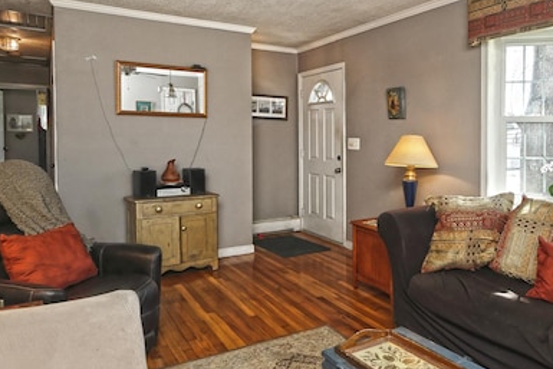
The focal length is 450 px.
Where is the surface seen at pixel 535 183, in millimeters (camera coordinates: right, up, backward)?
(1957, 11, -3178)

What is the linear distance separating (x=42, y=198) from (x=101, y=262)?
519mm

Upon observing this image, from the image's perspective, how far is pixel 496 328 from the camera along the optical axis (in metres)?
2.00

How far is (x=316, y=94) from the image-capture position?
545 centimetres

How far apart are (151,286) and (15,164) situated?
3.93ft

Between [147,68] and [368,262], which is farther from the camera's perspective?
[147,68]

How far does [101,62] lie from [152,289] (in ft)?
8.05

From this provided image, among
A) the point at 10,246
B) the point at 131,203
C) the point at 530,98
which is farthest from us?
the point at 131,203

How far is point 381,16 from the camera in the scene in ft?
13.6

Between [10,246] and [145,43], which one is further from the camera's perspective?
[145,43]

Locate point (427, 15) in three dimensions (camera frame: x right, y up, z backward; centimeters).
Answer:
(131, 147, -372)

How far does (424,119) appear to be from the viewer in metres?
3.82

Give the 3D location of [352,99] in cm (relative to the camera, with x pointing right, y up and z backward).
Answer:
(84, 92, -477)

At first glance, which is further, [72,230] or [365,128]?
[365,128]

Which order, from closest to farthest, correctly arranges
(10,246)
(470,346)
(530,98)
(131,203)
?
(470,346) < (10,246) < (530,98) < (131,203)

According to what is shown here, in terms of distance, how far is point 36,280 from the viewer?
2.52 m

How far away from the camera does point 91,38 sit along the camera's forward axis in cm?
414

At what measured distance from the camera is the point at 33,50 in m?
6.21

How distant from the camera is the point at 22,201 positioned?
111 inches

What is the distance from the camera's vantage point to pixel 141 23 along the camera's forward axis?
433 cm

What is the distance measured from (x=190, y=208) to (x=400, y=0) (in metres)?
2.61

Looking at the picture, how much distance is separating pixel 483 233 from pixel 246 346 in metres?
1.55

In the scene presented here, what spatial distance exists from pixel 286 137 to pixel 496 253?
3.68 m
